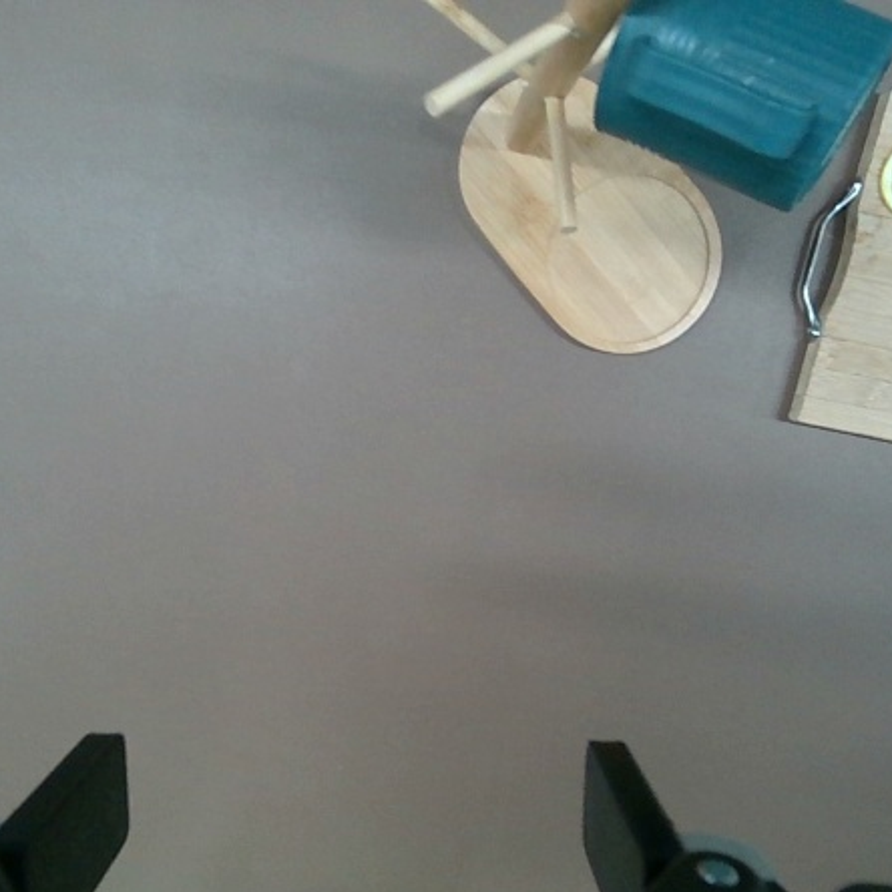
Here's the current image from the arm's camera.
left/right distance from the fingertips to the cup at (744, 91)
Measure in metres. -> 0.135 m to the right.
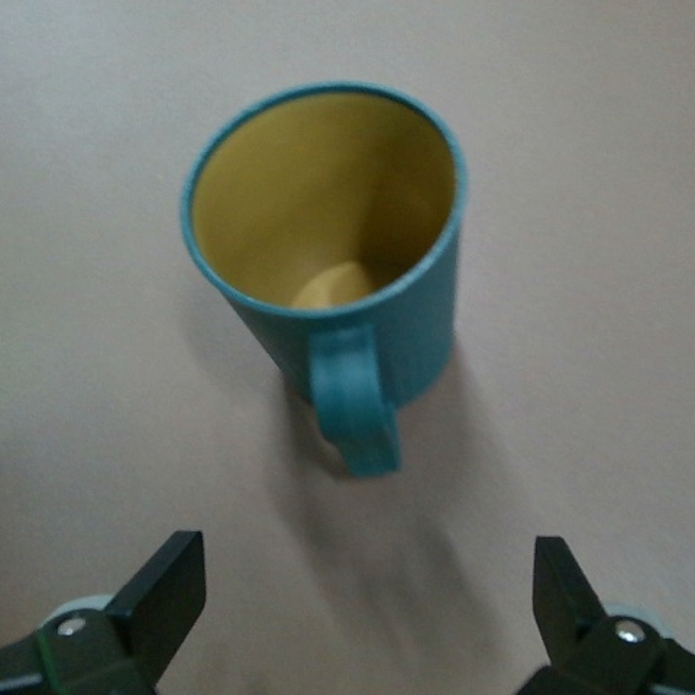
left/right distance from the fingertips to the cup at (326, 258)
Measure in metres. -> 0.024 m to the left.
